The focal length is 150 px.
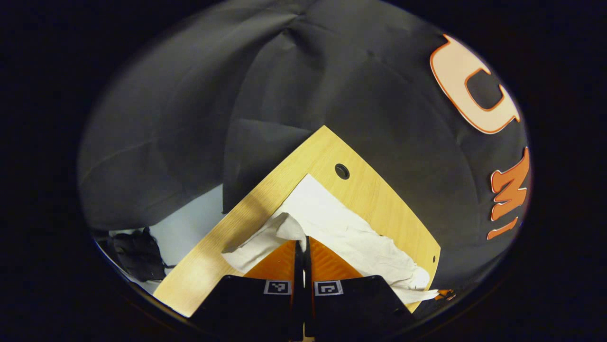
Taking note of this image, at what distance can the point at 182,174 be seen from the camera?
1.527 ft

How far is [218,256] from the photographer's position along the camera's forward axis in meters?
0.185

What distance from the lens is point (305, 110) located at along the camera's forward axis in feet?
1.596

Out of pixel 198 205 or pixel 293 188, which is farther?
pixel 198 205

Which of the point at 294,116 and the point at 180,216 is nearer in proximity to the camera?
the point at 294,116

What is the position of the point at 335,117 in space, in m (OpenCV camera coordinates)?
(0.119, -0.239, 0.519)

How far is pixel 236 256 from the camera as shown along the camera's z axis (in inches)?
7.49

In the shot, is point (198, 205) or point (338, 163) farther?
point (198, 205)

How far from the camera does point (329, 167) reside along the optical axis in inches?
16.30

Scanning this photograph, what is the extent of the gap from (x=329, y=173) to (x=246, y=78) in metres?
0.373

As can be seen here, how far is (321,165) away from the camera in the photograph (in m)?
0.401

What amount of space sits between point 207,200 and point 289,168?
775 millimetres

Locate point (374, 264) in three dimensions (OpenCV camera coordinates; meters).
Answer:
(0.185, 0.270, 0.298)

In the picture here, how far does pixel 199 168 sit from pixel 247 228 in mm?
478

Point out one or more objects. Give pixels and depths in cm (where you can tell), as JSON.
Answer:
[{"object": "dark bag", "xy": [138, 254]}, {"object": "light wooden table", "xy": [265, 199], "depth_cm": 27.6}]

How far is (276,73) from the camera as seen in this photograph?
1.079 feet

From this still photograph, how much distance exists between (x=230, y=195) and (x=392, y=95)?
872mm

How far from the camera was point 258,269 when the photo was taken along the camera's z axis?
8.1 cm
